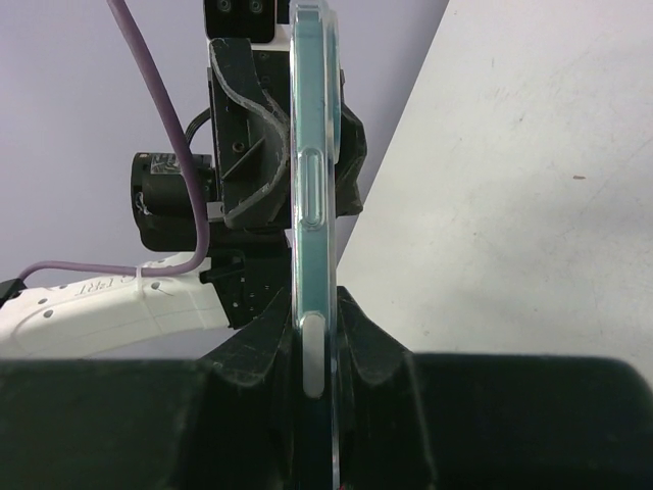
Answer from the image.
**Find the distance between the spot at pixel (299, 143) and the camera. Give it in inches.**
Looks like 4.2 inches.

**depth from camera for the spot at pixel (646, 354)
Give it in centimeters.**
Maybe 28.2 centimeters.

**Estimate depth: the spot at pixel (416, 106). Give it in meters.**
I'd say 0.695 meters.

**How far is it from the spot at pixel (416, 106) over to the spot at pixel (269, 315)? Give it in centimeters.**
Around 66.3 centimeters.

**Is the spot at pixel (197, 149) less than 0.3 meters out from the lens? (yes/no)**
No

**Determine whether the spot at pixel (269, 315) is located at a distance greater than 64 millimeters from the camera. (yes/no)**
Yes

